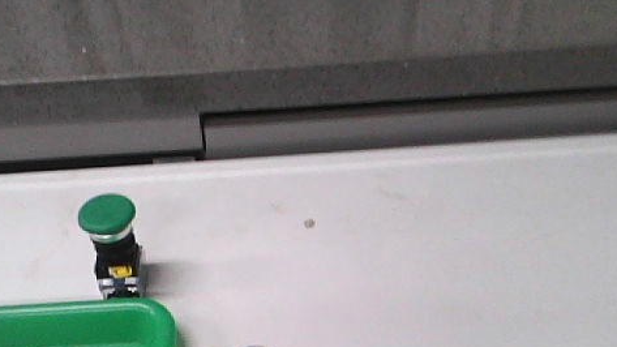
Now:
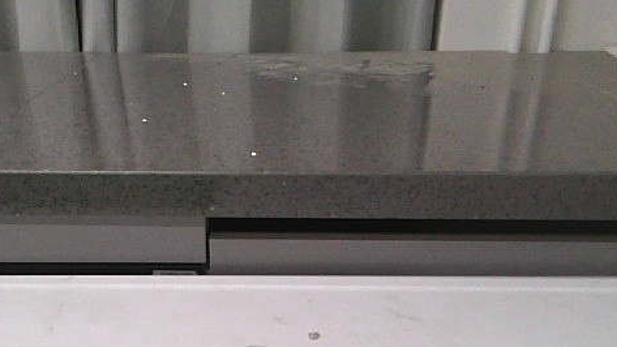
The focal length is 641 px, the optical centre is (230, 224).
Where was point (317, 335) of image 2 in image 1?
[312, 223]
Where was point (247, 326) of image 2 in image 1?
[247, 217]
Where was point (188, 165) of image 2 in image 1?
[177, 59]
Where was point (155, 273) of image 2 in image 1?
[156, 161]
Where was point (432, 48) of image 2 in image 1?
out of view
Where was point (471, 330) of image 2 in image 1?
[454, 208]
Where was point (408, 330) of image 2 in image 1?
[396, 212]
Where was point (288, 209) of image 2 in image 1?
[280, 99]
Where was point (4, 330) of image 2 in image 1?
[23, 238]
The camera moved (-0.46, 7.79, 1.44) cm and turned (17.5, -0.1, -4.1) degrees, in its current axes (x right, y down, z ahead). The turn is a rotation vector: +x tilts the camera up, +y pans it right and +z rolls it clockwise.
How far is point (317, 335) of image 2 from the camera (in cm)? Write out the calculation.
In image 1: (312, 223)
Lens distortion: small
Without the rotation = (312, 223) rotated by (-17.5, 0.1, 4.1) degrees = (310, 431)
Shift in y = 431 - 335 = 96 px
Pixels from centre = 431 - 224 = 207 px
Depth = (focal length * move down - pixels from centre * move ahead) / shift = (641 * 7.79 - 207 * 1.44) / 96 = (4993.39 - 298.08) / 96 = 4695.31 / 96 = 48.9 cm
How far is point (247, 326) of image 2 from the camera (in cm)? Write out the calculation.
In image 1: (247, 217)
Lens distortion: small
Without the rotation = (247, 217) rotated by (-17.5, 0.1, 4.1) degrees = (242, 420)
Shift in y = 420 - 326 = 94 px
Pixels from centre = 420 - 224 = 196 px
Depth = (focal length * move down - pixels from centre * move ahead) / shift = (641 * 7.79 - 196 * 1.44) / 94 = (4993.39 - 282.24) / 94 = 4711.15 / 94 = 50.1 cm
